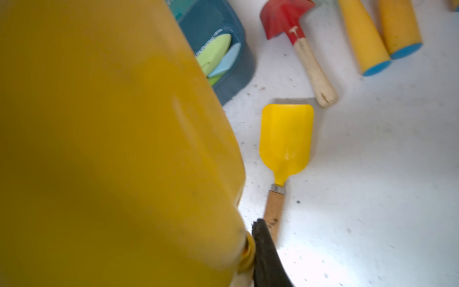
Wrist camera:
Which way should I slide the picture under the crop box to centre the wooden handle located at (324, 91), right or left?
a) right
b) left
b) left
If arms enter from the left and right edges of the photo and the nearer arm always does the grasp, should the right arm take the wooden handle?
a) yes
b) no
a) yes
